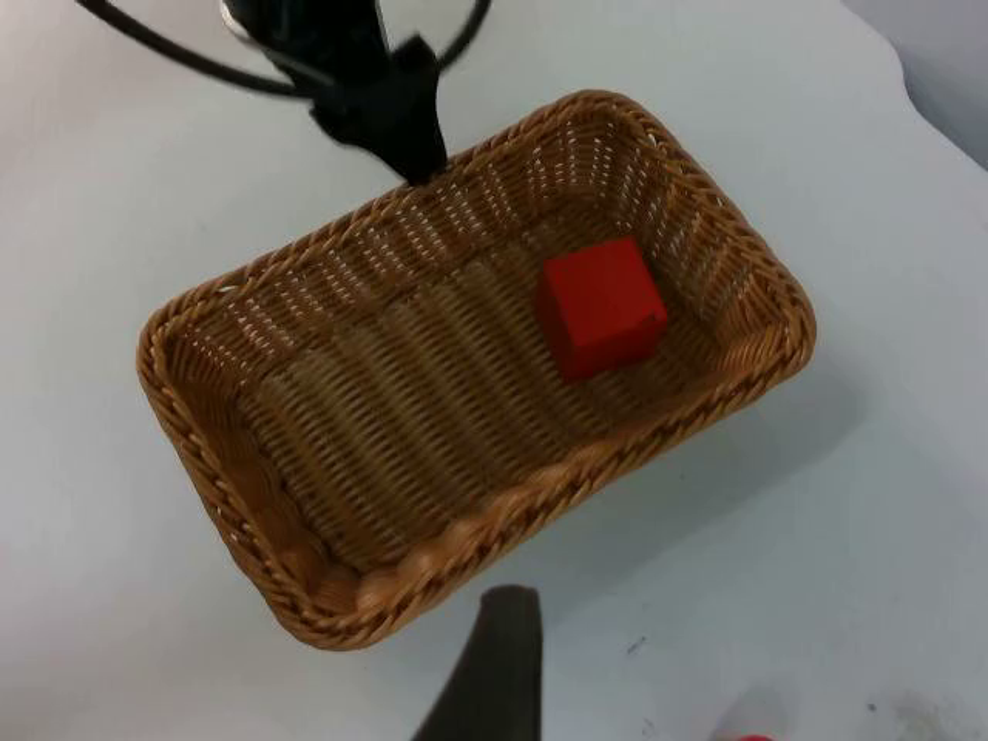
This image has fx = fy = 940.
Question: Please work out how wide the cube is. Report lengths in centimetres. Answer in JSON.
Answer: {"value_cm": 6.5}

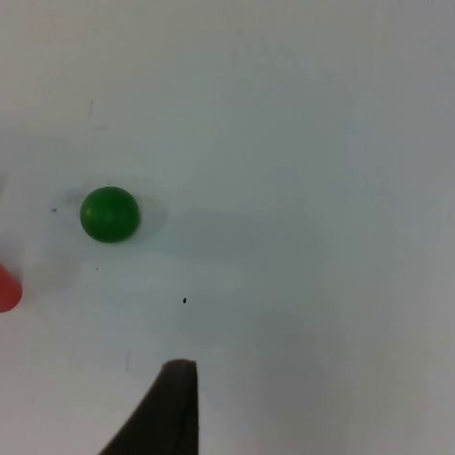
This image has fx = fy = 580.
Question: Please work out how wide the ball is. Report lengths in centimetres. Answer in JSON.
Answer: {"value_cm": 4.5}

